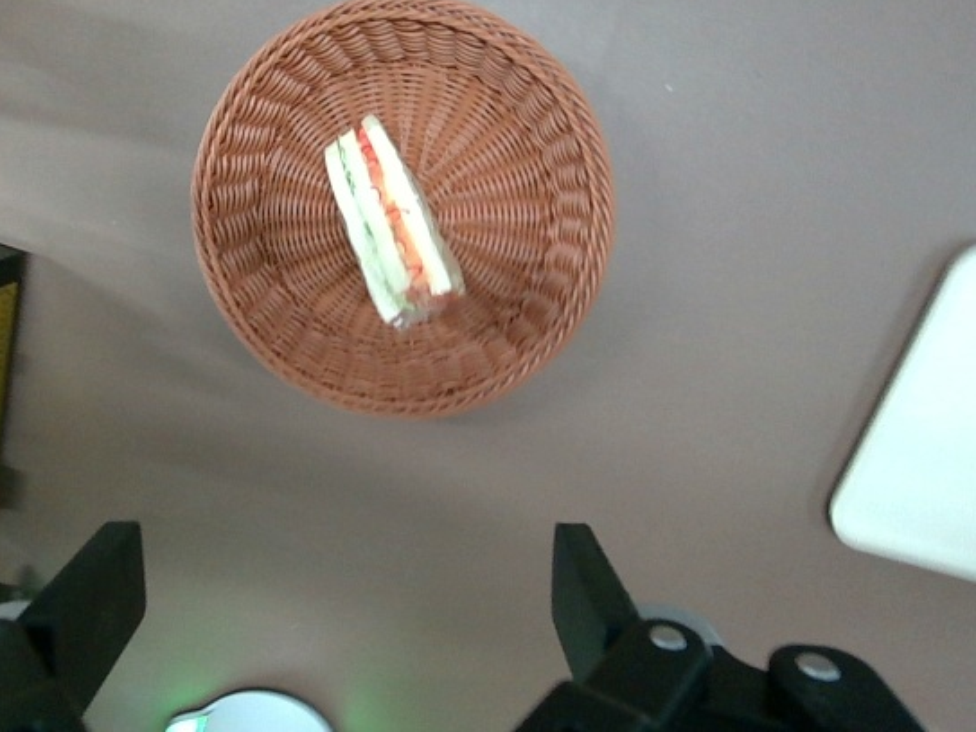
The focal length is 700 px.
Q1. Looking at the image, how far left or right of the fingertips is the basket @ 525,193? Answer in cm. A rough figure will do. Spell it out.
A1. Right ten centimetres

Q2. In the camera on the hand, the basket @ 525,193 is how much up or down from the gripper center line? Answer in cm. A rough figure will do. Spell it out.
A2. Up eight centimetres

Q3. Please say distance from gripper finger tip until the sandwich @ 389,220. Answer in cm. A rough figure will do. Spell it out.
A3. Thirty centimetres

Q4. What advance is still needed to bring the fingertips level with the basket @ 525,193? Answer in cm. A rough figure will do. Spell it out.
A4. Thirty-seven centimetres

